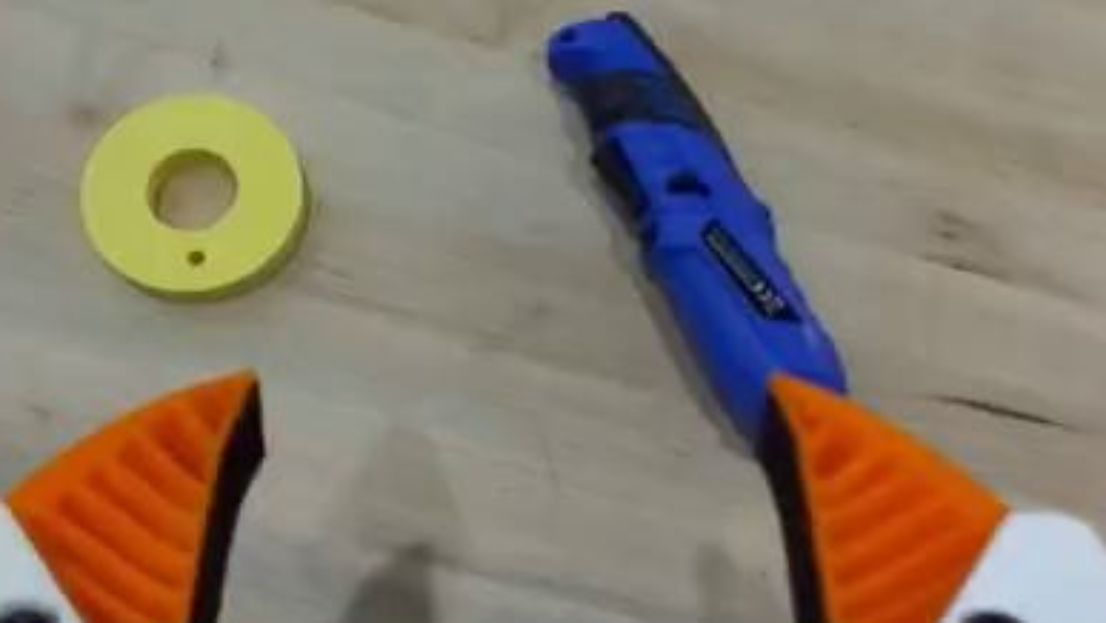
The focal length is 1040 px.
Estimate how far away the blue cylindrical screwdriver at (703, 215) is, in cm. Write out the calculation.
Actual size ≈ 4.7 cm
Opposite edges: (638, 248), (751, 192)
Size in pixels = √((751 - 638)² + (248 - 192)²) = 126 px
Distance = focal length × actual size / size in pixels = 1040 × 4.7 / 126 = 38.8 cm
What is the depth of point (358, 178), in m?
0.452
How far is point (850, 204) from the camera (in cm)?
46.4
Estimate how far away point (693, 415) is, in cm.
43.0
